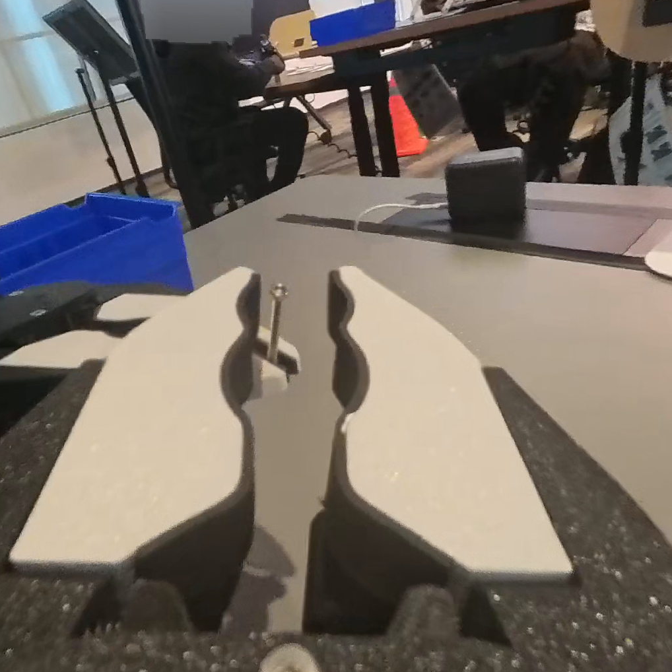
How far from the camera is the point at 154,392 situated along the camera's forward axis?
0.086 meters

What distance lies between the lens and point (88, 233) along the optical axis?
0.602m

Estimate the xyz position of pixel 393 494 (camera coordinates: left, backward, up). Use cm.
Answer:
(-0.7, -7.3, -2.1)

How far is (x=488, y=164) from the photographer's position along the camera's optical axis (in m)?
0.532

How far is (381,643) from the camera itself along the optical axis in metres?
0.055

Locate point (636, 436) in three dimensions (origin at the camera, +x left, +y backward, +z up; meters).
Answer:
(-0.149, -0.283, -0.049)

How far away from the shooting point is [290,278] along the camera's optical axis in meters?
0.532

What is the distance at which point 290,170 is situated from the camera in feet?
9.062

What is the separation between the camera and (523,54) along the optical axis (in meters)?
2.123

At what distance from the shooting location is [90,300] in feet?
0.688

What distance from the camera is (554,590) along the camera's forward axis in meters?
0.065

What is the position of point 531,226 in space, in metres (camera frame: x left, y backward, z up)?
(-0.186, -0.524, 0.107)

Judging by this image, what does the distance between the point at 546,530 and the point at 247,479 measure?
3.9 centimetres
